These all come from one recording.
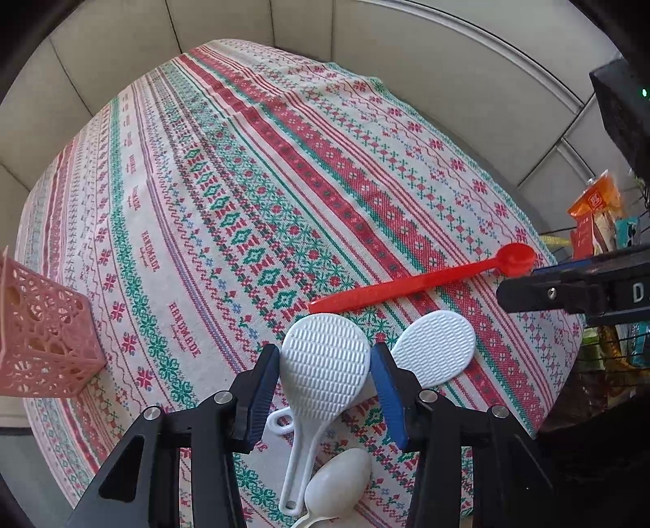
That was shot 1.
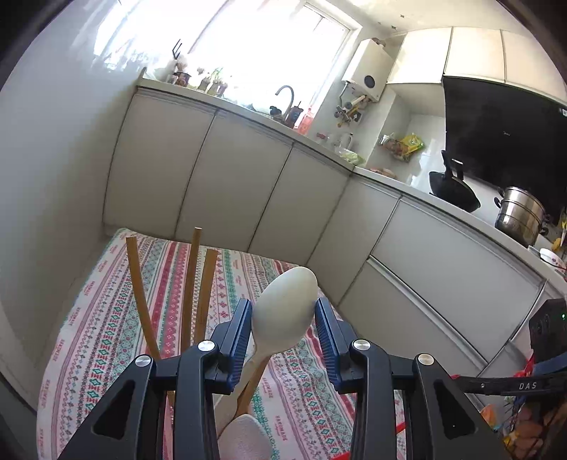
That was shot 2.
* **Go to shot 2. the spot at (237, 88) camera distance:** 1.209 m
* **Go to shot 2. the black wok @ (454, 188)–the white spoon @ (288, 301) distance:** 1.062 m
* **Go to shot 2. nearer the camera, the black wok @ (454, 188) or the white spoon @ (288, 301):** The white spoon
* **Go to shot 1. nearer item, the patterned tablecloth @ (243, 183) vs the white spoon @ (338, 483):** The white spoon
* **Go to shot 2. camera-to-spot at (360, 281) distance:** 0.995 m
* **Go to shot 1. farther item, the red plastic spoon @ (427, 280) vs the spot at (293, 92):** The spot at (293, 92)
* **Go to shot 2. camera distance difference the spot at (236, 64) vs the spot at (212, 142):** 0.302 m
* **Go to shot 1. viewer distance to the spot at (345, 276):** 0.158 m
